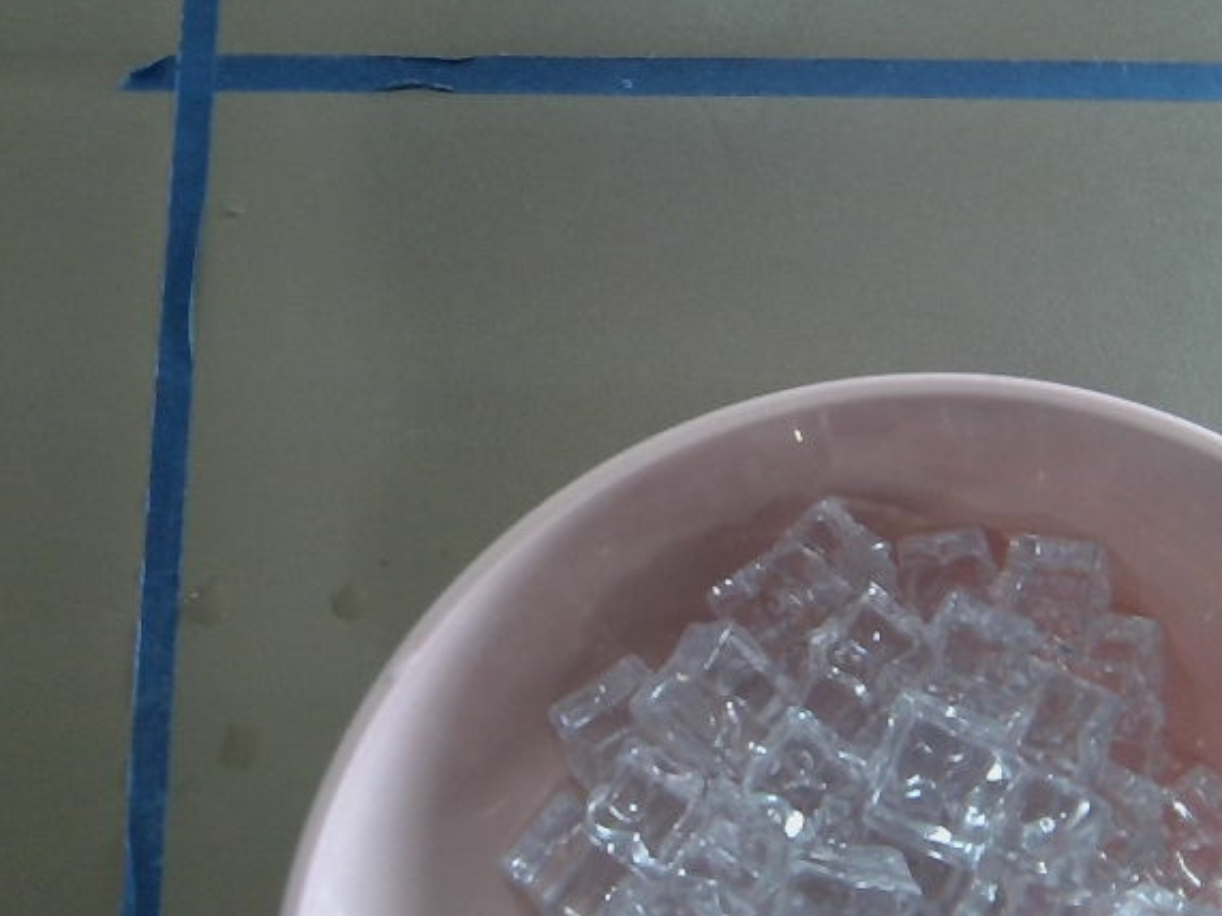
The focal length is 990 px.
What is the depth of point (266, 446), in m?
0.255
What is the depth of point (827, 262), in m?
0.256
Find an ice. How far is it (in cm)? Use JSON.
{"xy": [940, 561], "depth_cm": 21.1}
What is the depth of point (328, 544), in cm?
25.3
